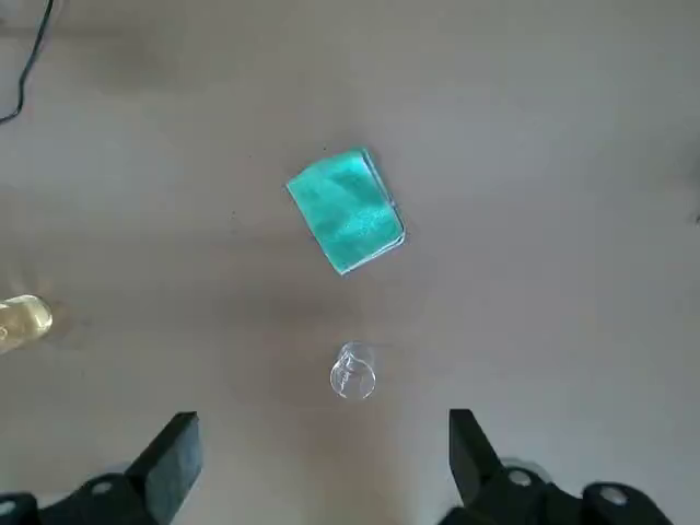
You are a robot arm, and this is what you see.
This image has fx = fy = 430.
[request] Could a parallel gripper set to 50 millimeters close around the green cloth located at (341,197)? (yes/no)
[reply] No.
